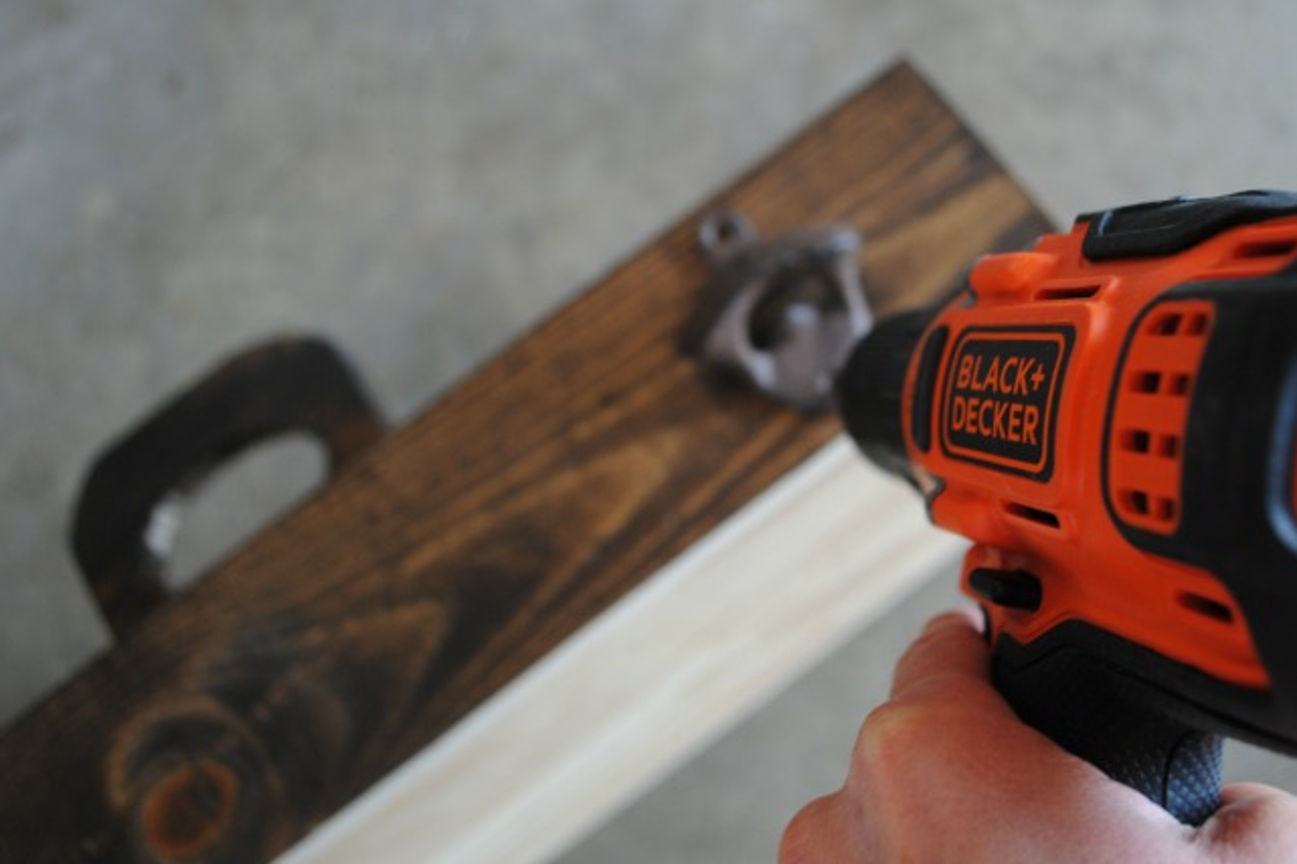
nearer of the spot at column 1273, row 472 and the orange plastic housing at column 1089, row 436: the spot at column 1273, row 472
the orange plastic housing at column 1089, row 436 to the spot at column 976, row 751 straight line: 61 millimetres
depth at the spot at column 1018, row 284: 268 millimetres
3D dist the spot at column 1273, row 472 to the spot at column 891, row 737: 94 millimetres
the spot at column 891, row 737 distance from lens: 251 millimetres
